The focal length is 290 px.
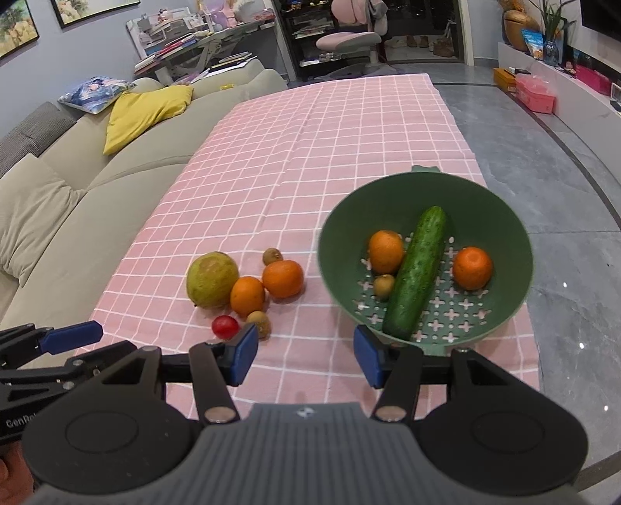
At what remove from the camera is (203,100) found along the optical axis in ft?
3.645

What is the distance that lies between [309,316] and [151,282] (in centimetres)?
27.1

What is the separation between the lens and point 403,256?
0.287 metres

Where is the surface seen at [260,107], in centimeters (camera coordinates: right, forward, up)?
(-14.5, 82.7, 49.2)

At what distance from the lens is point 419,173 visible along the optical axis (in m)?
0.287

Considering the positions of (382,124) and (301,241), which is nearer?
(301,241)

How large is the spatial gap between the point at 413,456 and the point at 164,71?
84.22 inches

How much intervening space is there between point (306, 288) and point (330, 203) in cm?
15.0

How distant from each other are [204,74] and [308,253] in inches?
60.51

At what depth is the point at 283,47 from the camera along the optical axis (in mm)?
2122

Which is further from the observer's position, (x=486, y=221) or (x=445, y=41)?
(x=445, y=41)

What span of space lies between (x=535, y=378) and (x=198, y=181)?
661 mm

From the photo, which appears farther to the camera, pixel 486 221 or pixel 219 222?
pixel 219 222

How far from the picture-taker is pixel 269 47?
7.037 feet

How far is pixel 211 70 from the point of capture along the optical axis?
1327mm

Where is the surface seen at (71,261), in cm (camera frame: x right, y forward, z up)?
(-57.5, 54.3, 0.0)

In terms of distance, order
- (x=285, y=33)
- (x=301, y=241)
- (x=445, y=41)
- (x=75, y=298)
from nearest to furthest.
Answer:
(x=301, y=241), (x=75, y=298), (x=285, y=33), (x=445, y=41)

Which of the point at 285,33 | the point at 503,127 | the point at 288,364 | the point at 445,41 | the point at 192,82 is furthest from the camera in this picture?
the point at 445,41

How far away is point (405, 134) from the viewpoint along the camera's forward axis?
0.502 metres

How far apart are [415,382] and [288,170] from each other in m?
0.479

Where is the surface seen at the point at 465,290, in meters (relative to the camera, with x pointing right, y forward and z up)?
(0.169, 0.274, -0.030)

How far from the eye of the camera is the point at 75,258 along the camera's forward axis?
1.782 ft

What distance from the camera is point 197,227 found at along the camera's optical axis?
0.473 m
